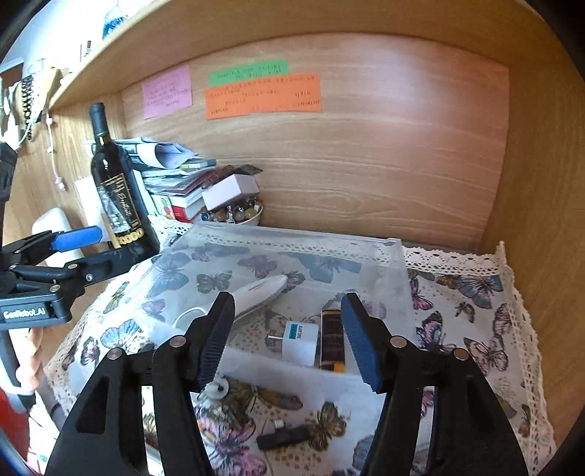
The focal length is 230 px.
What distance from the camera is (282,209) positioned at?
0.412 metres

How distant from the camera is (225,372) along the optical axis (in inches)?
7.38

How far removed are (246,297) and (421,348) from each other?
0.651 feet

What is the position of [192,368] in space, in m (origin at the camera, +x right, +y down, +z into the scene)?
(-0.032, 0.043, 0.063)

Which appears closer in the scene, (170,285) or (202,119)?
(170,285)

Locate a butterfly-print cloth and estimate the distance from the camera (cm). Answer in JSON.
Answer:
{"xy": [472, 315], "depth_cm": 20.2}

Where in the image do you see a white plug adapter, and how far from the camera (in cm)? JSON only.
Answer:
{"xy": [301, 342], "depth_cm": 17.5}

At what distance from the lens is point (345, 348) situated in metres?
0.200

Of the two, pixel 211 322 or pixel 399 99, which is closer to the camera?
pixel 211 322

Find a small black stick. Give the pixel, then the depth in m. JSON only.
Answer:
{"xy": [283, 437], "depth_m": 0.134}

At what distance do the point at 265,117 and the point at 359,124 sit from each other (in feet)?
0.491

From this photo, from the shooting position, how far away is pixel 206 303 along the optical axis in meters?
0.263

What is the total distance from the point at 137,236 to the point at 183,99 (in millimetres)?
270

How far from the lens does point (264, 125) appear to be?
1.097 feet

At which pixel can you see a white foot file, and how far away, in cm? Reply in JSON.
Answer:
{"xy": [256, 295], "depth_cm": 24.2}

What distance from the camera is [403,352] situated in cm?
6.7

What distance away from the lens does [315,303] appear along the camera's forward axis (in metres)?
0.258

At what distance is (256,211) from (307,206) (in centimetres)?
9.0

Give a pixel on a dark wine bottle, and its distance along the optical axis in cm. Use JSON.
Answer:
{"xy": [117, 190], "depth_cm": 26.9}

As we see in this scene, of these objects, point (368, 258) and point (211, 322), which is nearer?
point (211, 322)

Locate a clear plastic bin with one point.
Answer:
[397,256]

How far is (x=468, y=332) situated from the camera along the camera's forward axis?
184 mm

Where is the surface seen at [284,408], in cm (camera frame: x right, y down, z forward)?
(-0.2, 14.3, 15.7)
